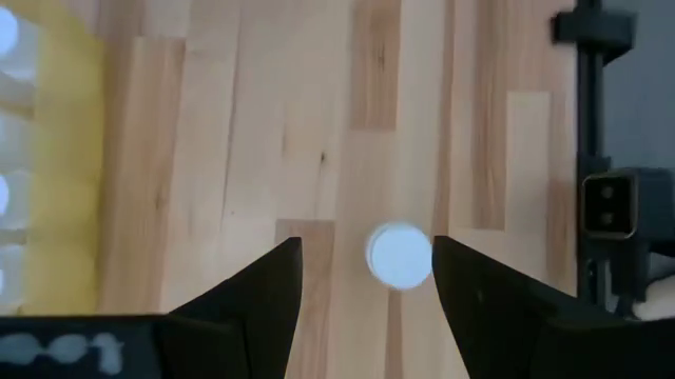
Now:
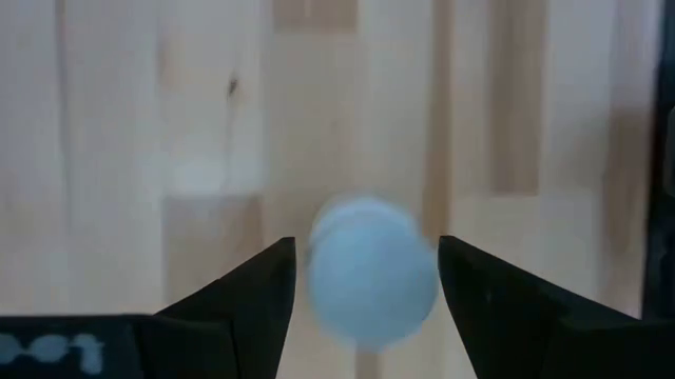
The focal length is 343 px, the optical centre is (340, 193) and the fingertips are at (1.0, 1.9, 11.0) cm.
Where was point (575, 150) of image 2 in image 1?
[527, 204]
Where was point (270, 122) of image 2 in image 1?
[343, 179]
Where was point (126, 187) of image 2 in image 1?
[256, 213]
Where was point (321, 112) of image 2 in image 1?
[372, 175]
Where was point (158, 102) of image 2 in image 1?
[280, 165]
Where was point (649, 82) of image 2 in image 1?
[573, 165]
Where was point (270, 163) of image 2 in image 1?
[341, 203]
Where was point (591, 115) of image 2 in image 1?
[536, 184]
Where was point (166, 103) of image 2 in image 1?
[284, 166]
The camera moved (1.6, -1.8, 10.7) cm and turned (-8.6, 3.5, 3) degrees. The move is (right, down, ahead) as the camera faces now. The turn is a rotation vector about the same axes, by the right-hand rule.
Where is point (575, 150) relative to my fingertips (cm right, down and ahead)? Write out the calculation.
In image 1: (527, 204)
Lens distortion: small
With the camera's turn undone = (527, 204) rotated by (8.6, -3.5, -3) degrees = (501, 144)
Disparity in x = 501 - 575 = -74 px
Pixels from centre = 501 - 340 = 161 px
Depth = (focal length · move right - pixels from centre · move ahead) / disparity = (343 · 1.6 - 161 · 10.7) / (-74) = (548.8 - 1722.7) / (-74) = -1173.9 / (-74) = 15.9 cm
Right of the camera ≈ 11.1 cm
Down from the camera ≈ -2.0 cm
Offset = (right, down, depth) - fingertips = (11.1, -2.0, 15.9) - (1.0, 1.9, 11.0) = (10.1, -3.9, 4.9) cm
Between the fingers? no
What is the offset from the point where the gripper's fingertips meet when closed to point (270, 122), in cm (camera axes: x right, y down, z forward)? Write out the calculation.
In image 1: (343, 179)
Lens distortion: small
With the camera's turn undone = (343, 179) rotated by (8.6, -3.5, -3) degrees = (320, 127)
Disparity in x = 320 - 270 = 50 px
Pixels from centre = 320 - 340 = -20 px
Depth = (focal length · move right - pixels from centre · move ahead) / disparity = (343 · 1.6 - (-20) · 10.7) / 50 = (548.8 - (-214)) / 50 = 762.8 / 50 = 15.3 cm
Right of the camera = (x - centre x) · depth / focal length = (270 - 340) · 15.3 / 343 = -3.1 cm
Down from the camera = (y - centre y) · depth / focal length = (122 - 193) · 15.3 / 343 = -3.2 cm
Offset = (right, down, depth) - fingertips = (-3.1, -3.2, 15.3) - (1.0, 1.9, 11.0) = (-4.1, -5.1, 4.3) cm
Between the fingers? no
